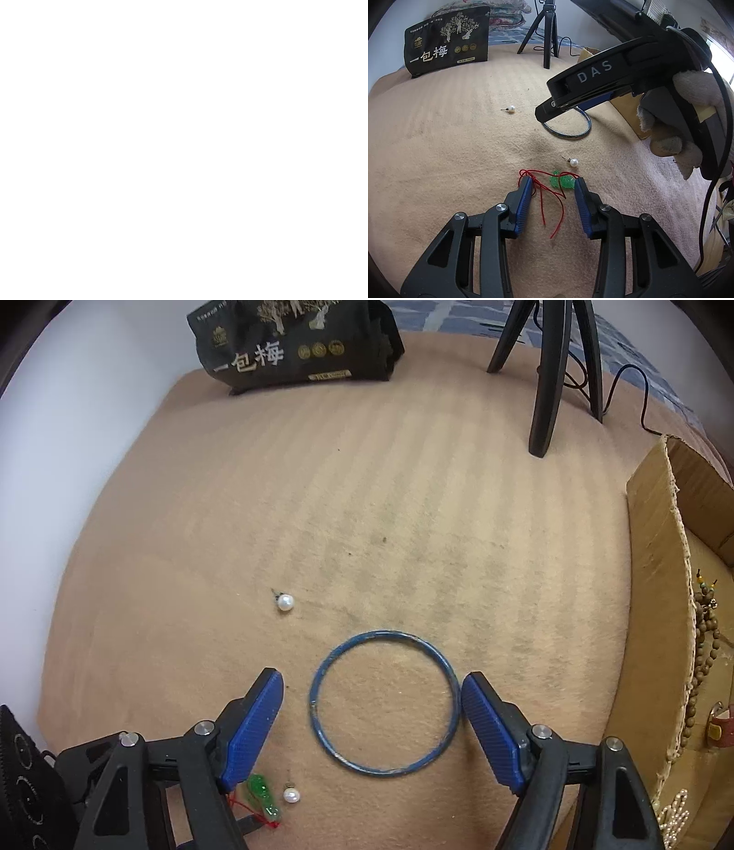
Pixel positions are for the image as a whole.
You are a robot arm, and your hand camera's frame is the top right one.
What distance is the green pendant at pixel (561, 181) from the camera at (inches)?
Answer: approx. 5.2 in
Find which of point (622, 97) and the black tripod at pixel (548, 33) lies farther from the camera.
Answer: the black tripod at pixel (548, 33)
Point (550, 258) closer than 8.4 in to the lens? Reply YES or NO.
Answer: YES
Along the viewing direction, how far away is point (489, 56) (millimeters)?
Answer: approx. 295 mm
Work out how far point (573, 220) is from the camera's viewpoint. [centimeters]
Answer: approx. 11.2 cm
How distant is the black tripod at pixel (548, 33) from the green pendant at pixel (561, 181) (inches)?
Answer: approx. 13.1 in
